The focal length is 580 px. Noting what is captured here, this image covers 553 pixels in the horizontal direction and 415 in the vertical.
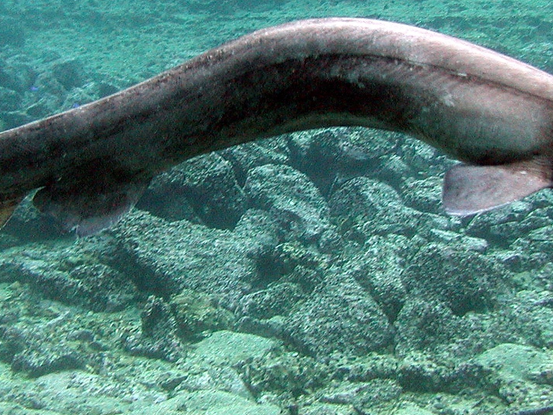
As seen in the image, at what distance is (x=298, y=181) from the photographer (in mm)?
8020

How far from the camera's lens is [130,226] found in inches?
280

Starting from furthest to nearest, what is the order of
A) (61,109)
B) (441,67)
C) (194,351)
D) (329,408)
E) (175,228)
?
(61,109), (175,228), (194,351), (329,408), (441,67)

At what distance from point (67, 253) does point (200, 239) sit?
175 centimetres

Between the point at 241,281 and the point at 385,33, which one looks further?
the point at 241,281

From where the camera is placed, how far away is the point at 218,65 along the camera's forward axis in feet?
5.85

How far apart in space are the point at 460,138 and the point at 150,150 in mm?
978

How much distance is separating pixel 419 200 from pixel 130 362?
4.24 meters

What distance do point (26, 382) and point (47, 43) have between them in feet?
49.0

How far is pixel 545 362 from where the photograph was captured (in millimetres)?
5185

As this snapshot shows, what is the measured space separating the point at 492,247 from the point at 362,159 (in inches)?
86.5

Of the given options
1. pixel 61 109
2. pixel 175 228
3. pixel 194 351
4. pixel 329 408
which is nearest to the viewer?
pixel 329 408

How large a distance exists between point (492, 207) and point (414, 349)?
4.45 meters

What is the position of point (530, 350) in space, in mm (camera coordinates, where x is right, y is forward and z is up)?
(2322, 5389, -1284)

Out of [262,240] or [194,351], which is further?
[262,240]

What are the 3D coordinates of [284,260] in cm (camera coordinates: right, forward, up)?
(10, 704, -61)

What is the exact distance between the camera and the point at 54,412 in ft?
17.6

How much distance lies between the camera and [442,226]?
740cm

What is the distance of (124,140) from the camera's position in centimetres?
189

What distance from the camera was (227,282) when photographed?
6.79m

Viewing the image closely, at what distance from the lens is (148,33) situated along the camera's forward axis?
17592 millimetres

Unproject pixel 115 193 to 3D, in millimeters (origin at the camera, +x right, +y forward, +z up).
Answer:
(-551, 2007, 56)

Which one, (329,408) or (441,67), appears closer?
(441,67)
